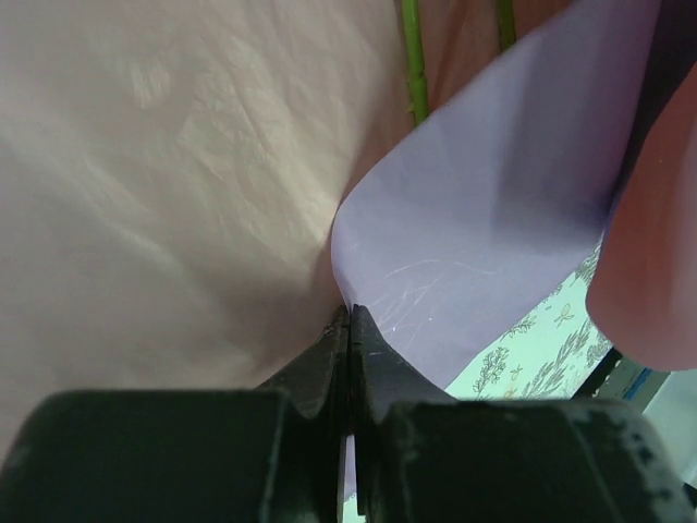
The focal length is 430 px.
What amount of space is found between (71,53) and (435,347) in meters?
0.16

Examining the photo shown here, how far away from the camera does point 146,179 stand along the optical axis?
105 mm

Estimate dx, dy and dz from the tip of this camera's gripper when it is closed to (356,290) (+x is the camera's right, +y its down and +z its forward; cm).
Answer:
(0.3, -1.0, 0.2)

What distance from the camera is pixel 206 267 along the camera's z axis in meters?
0.12

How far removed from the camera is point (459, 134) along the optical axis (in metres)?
0.15

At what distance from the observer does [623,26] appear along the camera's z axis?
0.16 m

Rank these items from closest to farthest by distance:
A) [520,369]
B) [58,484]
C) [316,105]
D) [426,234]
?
1. [58,484]
2. [316,105]
3. [426,234]
4. [520,369]

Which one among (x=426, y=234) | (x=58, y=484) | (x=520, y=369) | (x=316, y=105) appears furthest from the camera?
(x=520, y=369)

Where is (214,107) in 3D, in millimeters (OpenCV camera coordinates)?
(-36, -40, 109)

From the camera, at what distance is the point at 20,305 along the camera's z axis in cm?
9.8

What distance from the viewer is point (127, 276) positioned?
11.0cm

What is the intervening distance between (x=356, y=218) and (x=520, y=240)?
84mm

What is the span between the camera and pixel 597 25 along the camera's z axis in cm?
15.4

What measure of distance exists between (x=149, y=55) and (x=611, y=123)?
174 mm

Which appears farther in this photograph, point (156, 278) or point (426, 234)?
point (426, 234)

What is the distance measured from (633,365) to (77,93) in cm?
41.8

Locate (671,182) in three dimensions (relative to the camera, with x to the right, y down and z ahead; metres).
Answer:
(0.095, -0.024, 0.127)

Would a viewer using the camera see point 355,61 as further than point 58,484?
Yes

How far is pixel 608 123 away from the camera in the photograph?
175mm

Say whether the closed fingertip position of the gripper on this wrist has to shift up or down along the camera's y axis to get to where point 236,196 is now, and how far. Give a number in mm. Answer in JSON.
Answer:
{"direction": "up", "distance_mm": 38}

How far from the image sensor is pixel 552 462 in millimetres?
31

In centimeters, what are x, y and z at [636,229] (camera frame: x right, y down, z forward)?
(9.5, -1.1, 14.3)

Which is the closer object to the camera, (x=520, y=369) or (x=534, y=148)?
(x=534, y=148)

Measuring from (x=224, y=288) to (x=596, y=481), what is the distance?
0.11 metres

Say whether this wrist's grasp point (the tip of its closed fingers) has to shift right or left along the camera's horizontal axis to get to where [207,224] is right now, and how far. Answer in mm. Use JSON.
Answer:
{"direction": "left", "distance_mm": 39}

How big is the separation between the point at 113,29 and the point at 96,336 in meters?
0.07

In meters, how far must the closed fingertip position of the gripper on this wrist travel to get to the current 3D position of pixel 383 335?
0.02
